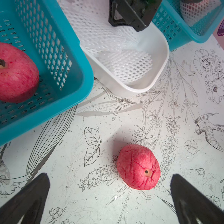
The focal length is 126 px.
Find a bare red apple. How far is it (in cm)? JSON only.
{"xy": [139, 167], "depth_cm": 19.2}
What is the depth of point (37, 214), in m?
0.081
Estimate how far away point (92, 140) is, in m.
0.238
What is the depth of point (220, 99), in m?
0.392
